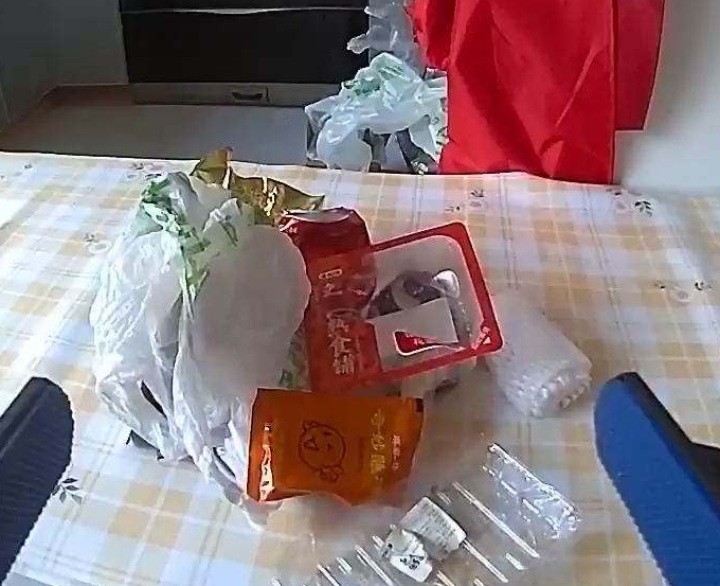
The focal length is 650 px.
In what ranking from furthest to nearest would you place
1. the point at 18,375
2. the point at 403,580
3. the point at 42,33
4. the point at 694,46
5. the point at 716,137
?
the point at 42,33
the point at 716,137
the point at 694,46
the point at 18,375
the point at 403,580

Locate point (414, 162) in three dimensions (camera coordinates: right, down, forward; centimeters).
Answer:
(12.4, -29.2, 144.8)

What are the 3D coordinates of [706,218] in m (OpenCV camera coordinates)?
(0.439, -0.081, 0.740)

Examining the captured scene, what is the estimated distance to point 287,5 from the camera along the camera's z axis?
6.667ft

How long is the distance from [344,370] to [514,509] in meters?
0.159

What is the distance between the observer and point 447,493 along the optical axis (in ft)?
1.479

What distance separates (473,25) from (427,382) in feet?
1.383

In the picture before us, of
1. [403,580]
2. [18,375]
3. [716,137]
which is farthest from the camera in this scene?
[716,137]

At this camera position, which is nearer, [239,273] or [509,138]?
[239,273]

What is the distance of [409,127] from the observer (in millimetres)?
1411

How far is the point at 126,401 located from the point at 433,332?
22.4 cm

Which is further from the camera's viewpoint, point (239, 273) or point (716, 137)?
point (716, 137)

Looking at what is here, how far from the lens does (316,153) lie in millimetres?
1532

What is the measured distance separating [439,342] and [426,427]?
0.076 meters

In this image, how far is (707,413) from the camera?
0.497 m

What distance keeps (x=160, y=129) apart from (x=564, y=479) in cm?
193.5

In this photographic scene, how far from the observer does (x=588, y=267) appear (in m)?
0.667

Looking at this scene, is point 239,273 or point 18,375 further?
point 18,375

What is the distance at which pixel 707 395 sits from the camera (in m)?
0.512

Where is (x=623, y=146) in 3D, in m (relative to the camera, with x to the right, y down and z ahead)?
(0.337, -0.177, 0.769)

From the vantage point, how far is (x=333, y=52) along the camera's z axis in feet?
6.986

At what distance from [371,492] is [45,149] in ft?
6.327

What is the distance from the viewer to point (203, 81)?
7.317 ft
